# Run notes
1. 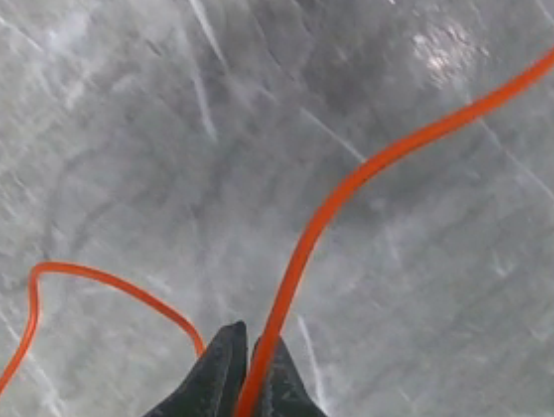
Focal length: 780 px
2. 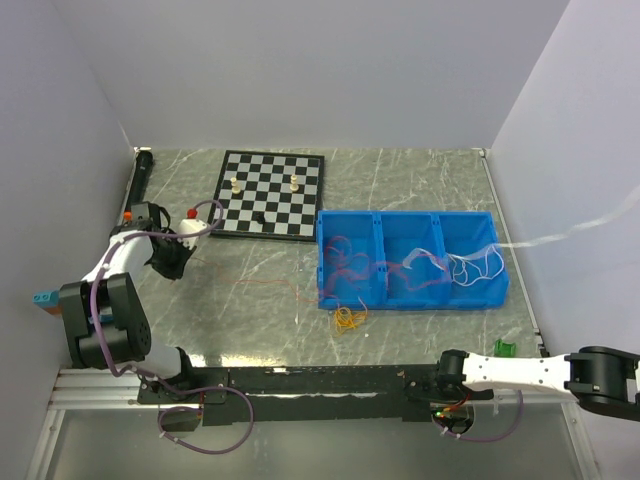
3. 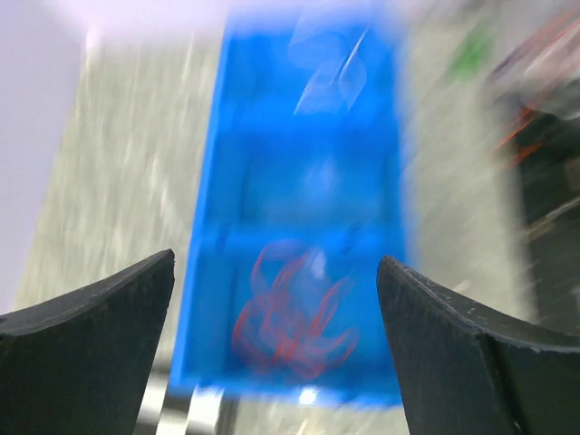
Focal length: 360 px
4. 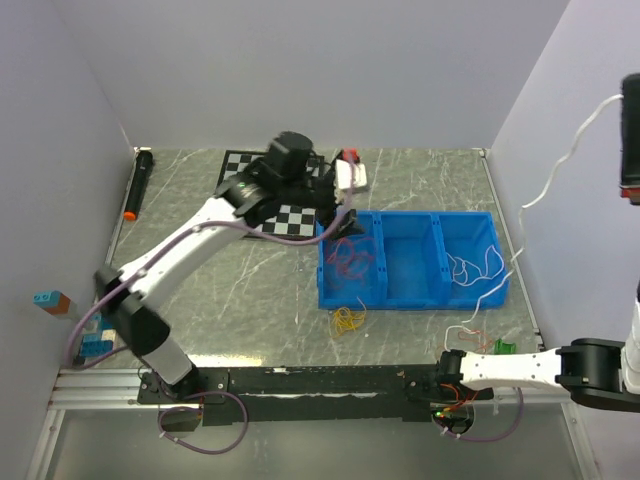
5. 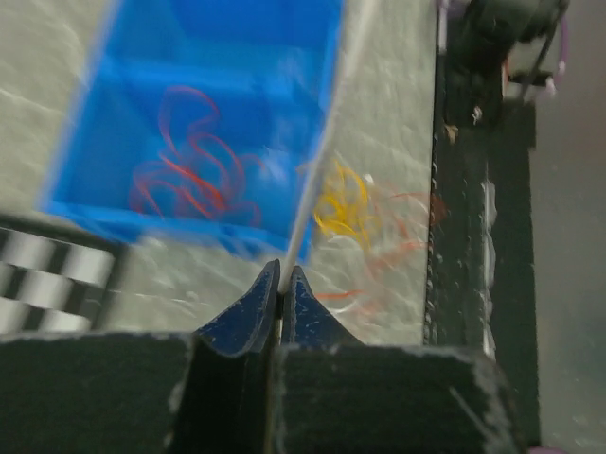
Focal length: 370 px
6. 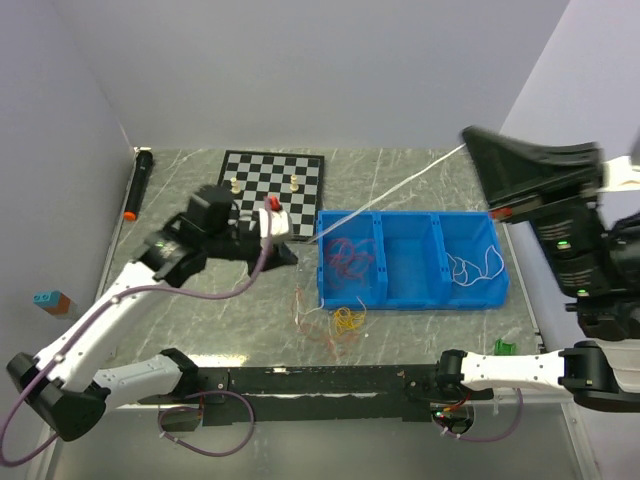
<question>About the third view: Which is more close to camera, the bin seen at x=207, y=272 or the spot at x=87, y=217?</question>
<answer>bin seen at x=207, y=272</answer>
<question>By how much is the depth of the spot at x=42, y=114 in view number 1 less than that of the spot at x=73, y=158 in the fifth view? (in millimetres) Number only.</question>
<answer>171</answer>
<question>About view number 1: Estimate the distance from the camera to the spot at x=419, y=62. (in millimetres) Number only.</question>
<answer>158</answer>
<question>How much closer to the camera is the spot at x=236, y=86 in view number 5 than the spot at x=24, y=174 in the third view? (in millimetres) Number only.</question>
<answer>194</answer>
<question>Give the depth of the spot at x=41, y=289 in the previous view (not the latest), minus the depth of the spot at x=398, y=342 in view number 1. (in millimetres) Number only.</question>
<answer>206</answer>
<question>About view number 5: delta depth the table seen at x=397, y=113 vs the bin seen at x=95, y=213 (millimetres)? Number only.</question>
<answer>145</answer>
